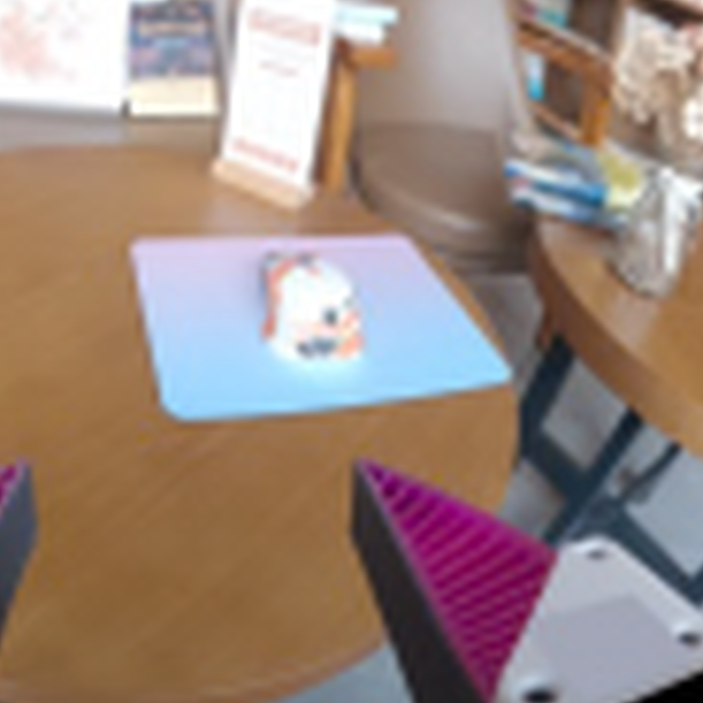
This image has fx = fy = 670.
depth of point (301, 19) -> About 55.7 centimeters.
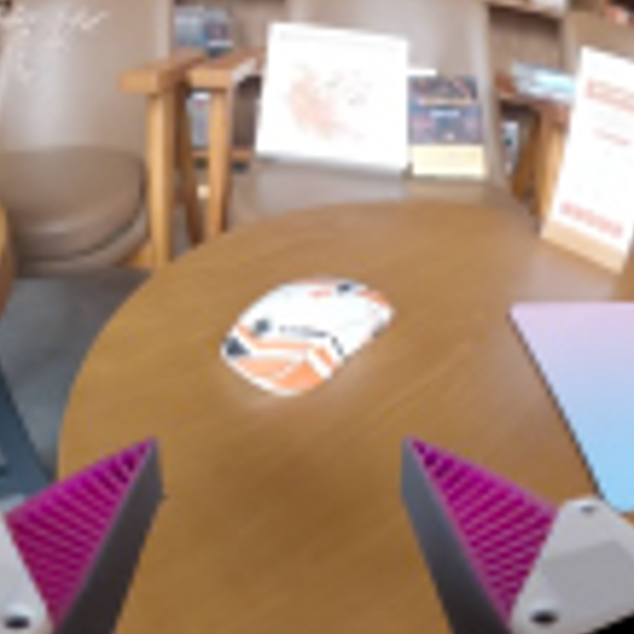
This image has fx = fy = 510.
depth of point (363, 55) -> About 90.2 centimeters.
